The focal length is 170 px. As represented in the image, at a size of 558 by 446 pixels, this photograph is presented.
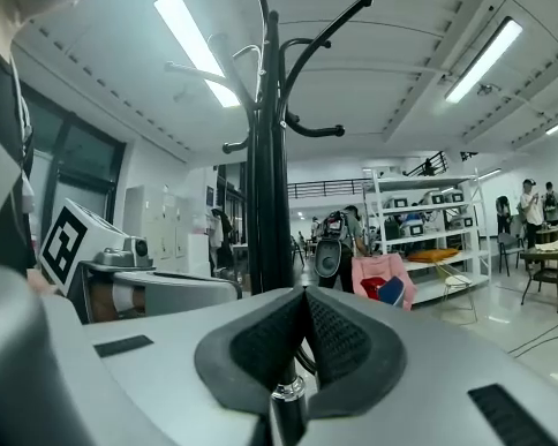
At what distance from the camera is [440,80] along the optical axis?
1.126 meters

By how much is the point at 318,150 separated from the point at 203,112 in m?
2.027

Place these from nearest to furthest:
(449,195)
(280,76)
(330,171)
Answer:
(280,76) < (449,195) < (330,171)

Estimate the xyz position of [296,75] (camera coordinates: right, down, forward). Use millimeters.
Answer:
(21, -225, 212)

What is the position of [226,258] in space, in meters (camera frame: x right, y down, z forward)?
(-1.293, 0.884, 4.285)

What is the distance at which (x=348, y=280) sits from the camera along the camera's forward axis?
6.936 feet

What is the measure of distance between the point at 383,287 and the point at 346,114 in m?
2.388

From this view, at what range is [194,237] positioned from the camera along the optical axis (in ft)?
9.515

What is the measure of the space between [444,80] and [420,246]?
275.3 centimetres

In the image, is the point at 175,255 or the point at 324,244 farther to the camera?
the point at 175,255

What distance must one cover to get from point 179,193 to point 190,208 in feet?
2.125

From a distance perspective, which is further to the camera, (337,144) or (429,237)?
(337,144)

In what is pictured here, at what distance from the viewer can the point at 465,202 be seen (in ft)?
6.094

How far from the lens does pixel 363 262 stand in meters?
2.033

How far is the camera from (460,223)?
1990 mm

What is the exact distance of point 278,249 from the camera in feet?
0.692

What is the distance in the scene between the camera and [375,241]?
94.56 inches

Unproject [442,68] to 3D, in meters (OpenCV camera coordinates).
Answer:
(1.607, -1.544, 0.879)

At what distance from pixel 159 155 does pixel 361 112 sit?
11.093ft

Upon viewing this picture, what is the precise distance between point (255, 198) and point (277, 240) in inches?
2.32

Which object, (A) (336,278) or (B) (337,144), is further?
(B) (337,144)

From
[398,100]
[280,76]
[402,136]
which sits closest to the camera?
[280,76]

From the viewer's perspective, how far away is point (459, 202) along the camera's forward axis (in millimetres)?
1900
